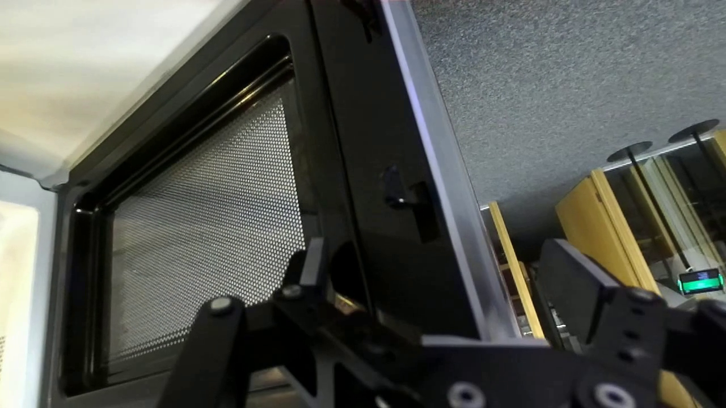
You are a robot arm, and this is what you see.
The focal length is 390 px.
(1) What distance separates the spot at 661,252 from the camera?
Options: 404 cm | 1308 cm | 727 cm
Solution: 404 cm
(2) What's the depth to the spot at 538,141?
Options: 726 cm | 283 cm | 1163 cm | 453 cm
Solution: 283 cm
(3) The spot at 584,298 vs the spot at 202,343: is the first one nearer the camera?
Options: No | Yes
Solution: No
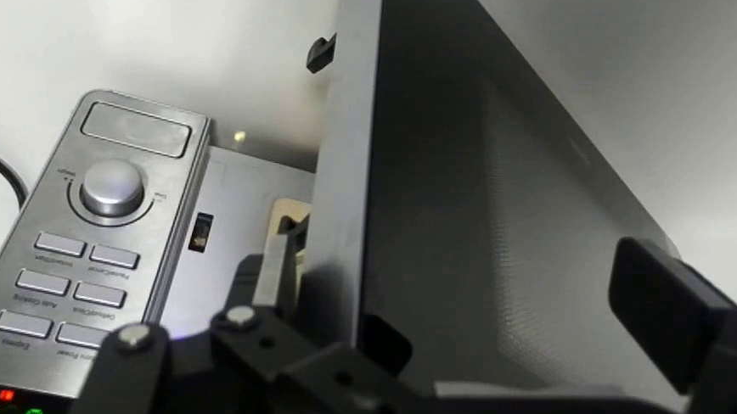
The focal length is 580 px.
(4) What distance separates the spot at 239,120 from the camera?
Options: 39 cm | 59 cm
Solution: 39 cm
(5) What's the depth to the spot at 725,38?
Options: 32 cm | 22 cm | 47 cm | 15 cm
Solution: 32 cm
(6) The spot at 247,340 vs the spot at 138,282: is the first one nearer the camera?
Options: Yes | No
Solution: Yes
